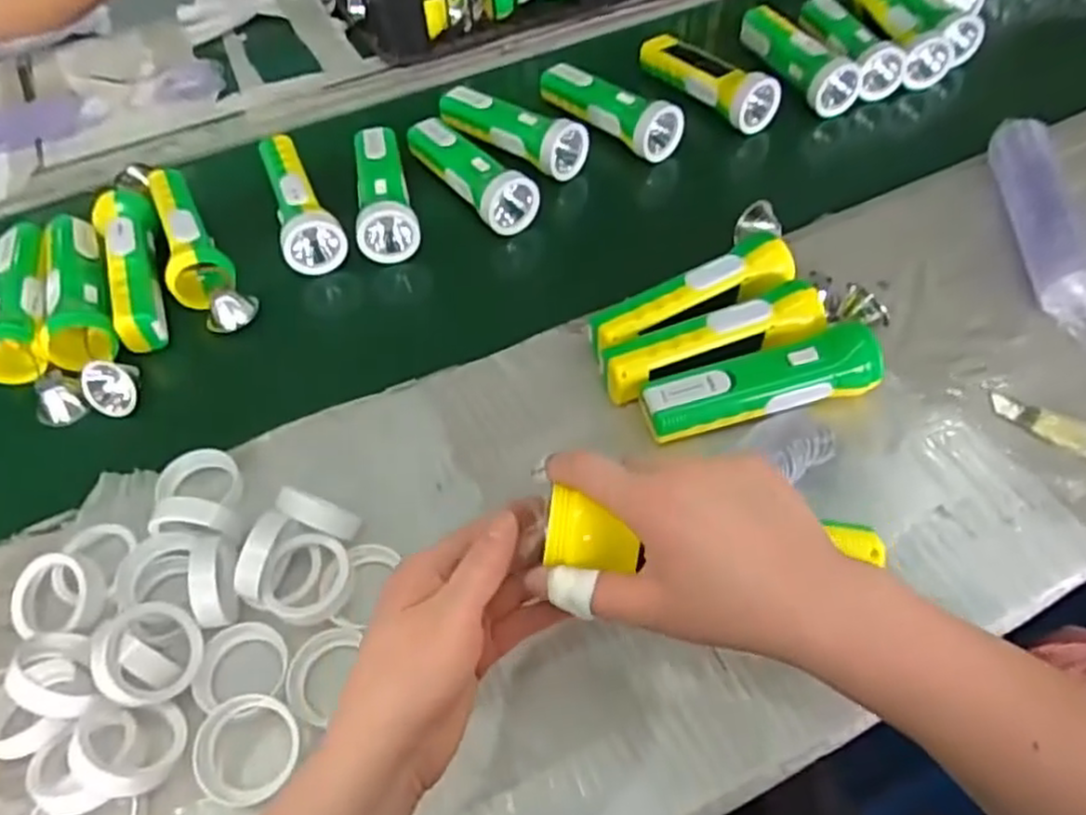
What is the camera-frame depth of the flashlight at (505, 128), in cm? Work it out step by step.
Edges: (447, 91), (586, 160)
Real size parallel to the image plane ≈ 15.4 cm
Apparent size = √((586 - 447)² + (160 - 91)²) = 155 px
Focal length ≈ 740 px
Distance = focal length × real size / apparent size = 740 × 15.4 / 155 = 73.5 cm
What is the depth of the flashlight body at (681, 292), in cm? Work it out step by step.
Edges: (590, 330), (790, 249)
Real size parallel to the image plane ≈ 16.3 cm
Apparent size = √((790 - 590)² + (330 - 249)²) = 216 px
Distance = focal length × real size / apparent size = 740 × 16.3 / 216 = 55.8 cm
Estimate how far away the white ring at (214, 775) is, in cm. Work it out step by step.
Edges: (247, 693), (247, 807)
Real size parallel to the image plane ≈ 6.1 cm
Apparent size = 807 - 693 = 114 px
Distance = focal length × real size / apparent size = 740 × 6.1 / 114 = 39.6 cm
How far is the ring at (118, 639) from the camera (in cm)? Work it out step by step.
Edges: (90, 654), (203, 654)
Real size parallel to the image plane ≈ 6.2 cm
Apparent size = 203 - 90 = 113 px
Distance = focal length × real size / apparent size = 740 × 6.2 / 113 = 40.6 cm
